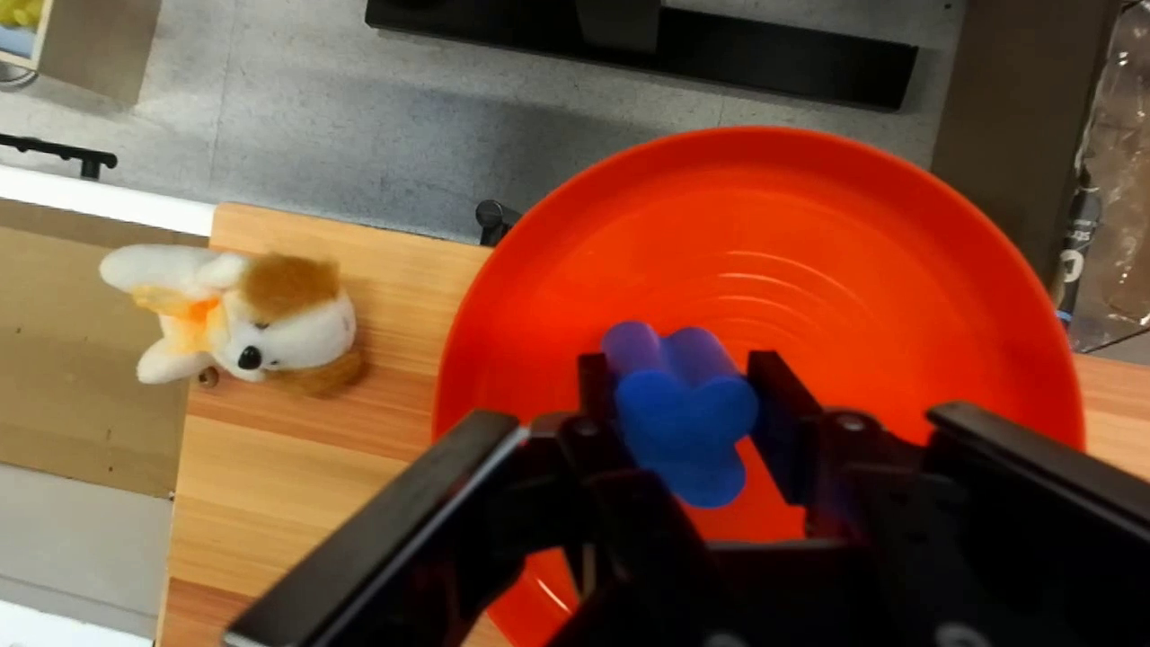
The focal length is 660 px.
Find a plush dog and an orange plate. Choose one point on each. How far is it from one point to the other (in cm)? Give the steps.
Plush dog: at (234, 314), depth ≈ 18.9 cm
Orange plate: at (889, 288), depth ≈ 18.8 cm
Gap in the image plane ≈ 18.7 cm
Depth gap = 18.9 - 18.8 = 0.1 cm
Distance = √(gap in the image plane² + depth gap²) = √(18.7² + 0.1²) = 18.7 cm
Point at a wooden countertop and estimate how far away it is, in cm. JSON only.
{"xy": [288, 486], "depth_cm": 22.3}
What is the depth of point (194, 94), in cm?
77.4
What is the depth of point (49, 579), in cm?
25.7
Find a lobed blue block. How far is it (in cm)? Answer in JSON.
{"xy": [686, 422], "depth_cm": 15.4}
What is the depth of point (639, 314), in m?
0.20
